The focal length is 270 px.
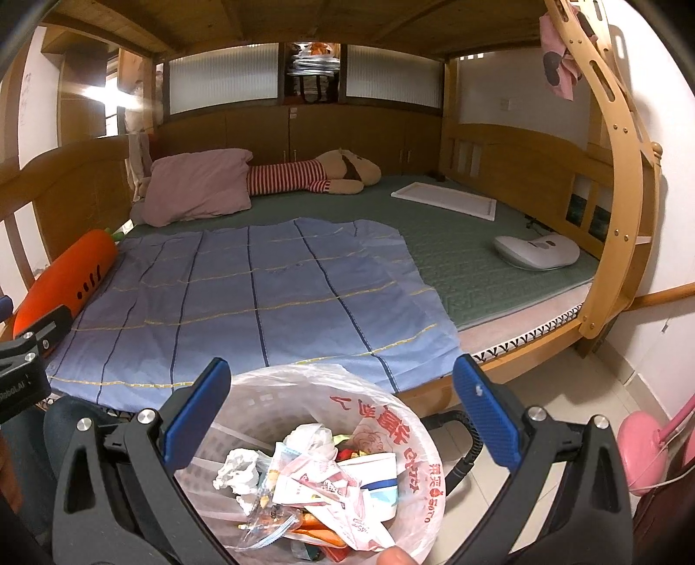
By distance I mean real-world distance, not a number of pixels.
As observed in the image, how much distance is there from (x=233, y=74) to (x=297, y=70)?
0.430m

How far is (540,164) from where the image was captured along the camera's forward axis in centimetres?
93.3

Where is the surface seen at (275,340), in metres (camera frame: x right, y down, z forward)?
(-0.115, 0.097, 0.430)

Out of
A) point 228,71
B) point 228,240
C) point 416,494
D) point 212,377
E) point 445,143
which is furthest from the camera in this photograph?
point 445,143

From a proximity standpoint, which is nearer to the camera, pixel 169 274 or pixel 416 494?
pixel 416 494

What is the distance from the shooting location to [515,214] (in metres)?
1.100

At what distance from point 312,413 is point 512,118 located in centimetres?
162.4

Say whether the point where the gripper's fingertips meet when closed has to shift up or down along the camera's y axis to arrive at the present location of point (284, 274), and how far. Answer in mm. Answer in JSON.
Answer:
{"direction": "up", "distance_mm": 56}

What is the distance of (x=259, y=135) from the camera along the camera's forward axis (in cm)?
135.1

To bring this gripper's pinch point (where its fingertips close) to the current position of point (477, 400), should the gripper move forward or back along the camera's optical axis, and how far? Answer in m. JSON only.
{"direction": "back", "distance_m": 0.043}

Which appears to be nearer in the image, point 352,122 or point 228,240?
point 228,240

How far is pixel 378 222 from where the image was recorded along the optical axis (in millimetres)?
904

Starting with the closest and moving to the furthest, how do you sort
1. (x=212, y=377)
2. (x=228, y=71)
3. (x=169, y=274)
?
(x=212, y=377), (x=169, y=274), (x=228, y=71)

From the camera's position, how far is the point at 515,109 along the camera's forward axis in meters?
1.001

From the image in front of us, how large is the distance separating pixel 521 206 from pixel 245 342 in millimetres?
1377

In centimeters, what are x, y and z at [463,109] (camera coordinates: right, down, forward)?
(81.0, -117.6, 140.4)

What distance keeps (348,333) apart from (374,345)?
0.051 m

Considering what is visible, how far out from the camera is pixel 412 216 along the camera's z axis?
96.7 centimetres

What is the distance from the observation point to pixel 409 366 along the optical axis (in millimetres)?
384

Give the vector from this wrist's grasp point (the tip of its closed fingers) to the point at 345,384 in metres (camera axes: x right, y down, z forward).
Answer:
(0.000, 0.075, 0.149)

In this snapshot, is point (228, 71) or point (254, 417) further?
point (228, 71)

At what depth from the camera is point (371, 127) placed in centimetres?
149.3

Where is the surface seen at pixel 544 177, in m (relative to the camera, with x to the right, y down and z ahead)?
(0.952, -0.499, 0.934)

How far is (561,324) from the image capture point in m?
0.499

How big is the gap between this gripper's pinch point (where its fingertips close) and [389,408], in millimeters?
161

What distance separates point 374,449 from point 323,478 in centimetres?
10.0

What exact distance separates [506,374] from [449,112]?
1.748 m
